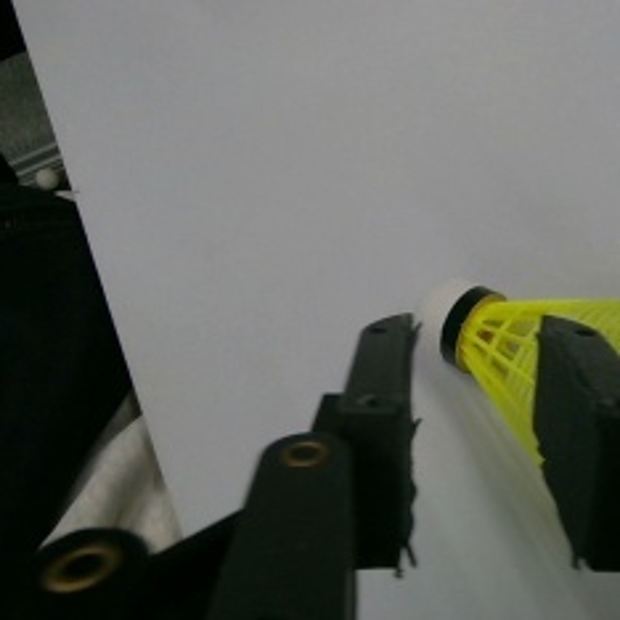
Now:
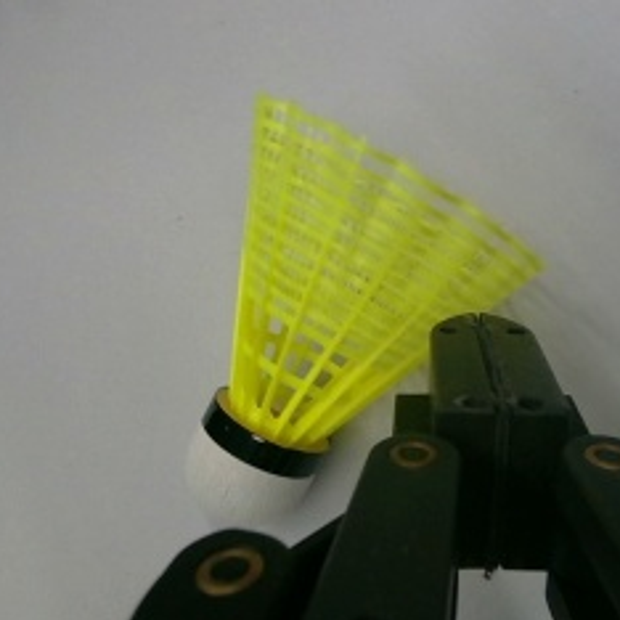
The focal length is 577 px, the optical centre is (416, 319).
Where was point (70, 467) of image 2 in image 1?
[286, 192]
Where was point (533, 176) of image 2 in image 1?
[580, 43]
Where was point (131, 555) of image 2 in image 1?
[332, 232]
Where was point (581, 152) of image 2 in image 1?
[609, 31]
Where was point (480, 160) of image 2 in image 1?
[547, 34]
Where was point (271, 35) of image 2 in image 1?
out of view
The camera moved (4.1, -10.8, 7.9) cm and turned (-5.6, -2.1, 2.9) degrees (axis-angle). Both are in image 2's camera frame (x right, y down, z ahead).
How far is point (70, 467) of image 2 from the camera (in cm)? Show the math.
Match in image 1: (286, 192)
Lens distortion: small
With the camera's turn undone = (286, 192) rotated by (5.6, 2.1, -2.9) degrees = (297, 139)
Disparity in y = 139 - 467 = -328 px
Pixels from centre = 139 - 319 = -180 px
Depth = (focal length * move down - pixels from centre * move ahead) / disparity = (577 * (-10.8) - (-180) * 7.9) / (-328) = (-6231.6 - (-1422)) / (-328) = -4809.6 / (-328) = 14.7 cm
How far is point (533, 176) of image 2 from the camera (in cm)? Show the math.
Match in image 1: (580, 43)
Lens distortion: small
With the camera's turn undone = (580, 43) rotated by (5.6, 2.1, -2.9) degrees = (596, -43)
Disparity in y = -43 - 176 = -219 px
Pixels from centre = -43 - 319 = -362 px
Depth = (focal length * move down - pixels from centre * move ahead) / disparity = (577 * (-10.8) - (-362) * 7.9) / (-219) = (-6231.6 - (-2859.8)) / (-219) = -3371.8 / (-219) = 15.4 cm
